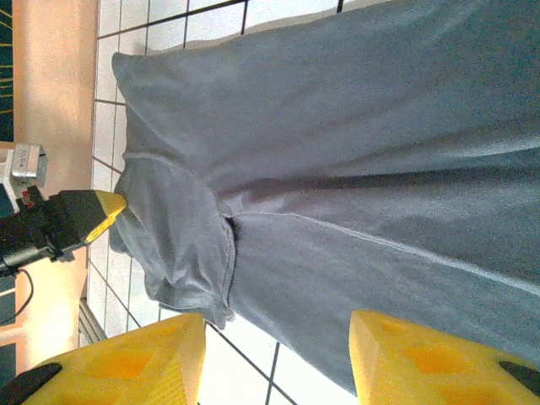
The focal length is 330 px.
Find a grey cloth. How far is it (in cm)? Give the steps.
Location: (332, 166)
Opposite edges: (325, 18), (325, 374)
Apparent span = 374 - 18 = 356 px
Physical span: about 23.1 cm
Distance from the camera = focal length * physical span / apparent span = 330 * 23.1 / 356 = 21.4 cm
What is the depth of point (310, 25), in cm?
21.7
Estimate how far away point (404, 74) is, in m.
0.18
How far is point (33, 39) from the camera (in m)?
0.54
